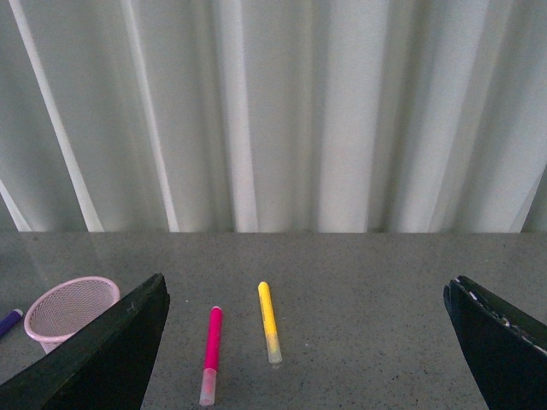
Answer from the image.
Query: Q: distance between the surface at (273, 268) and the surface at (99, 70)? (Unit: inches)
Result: Approx. 16.8 in.
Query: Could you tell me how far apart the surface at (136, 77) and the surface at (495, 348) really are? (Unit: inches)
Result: Approx. 22.6 in.
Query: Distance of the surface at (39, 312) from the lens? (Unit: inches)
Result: Approx. 13.9 in.
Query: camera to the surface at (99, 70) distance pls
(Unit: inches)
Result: Approx. 21.3 in.
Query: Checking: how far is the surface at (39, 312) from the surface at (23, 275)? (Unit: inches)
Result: Approx. 10.3 in.
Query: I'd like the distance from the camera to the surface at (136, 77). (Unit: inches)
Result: Approx. 20.8 in.
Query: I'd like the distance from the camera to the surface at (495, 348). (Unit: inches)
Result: Approx. 3.1 in.
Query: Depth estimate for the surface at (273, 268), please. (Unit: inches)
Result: Approx. 21.9 in.
